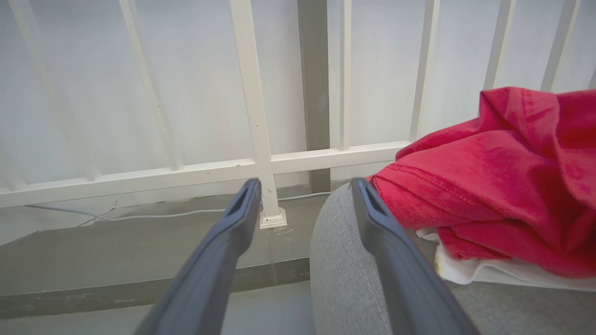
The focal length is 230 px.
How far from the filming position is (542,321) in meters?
0.106

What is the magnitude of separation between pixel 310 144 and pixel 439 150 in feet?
1.940

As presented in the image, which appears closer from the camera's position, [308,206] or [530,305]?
[530,305]

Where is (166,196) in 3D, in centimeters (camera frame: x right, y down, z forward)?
(-47.7, 11.1, 81.1)

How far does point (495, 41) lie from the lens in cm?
50.9

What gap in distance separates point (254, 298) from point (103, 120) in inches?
27.46

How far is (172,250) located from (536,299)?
0.631 meters

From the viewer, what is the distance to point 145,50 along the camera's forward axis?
17.15 inches

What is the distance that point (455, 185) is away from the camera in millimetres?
124

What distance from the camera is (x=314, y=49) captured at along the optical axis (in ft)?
2.083

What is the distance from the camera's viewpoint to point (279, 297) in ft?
1.616

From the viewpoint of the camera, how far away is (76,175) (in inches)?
28.30

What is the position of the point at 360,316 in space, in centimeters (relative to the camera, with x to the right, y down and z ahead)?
(4.4, 10.8, 16.1)

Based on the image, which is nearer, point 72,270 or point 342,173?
point 72,270

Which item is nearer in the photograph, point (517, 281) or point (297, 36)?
point (517, 281)

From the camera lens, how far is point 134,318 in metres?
0.471

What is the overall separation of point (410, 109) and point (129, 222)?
0.968m
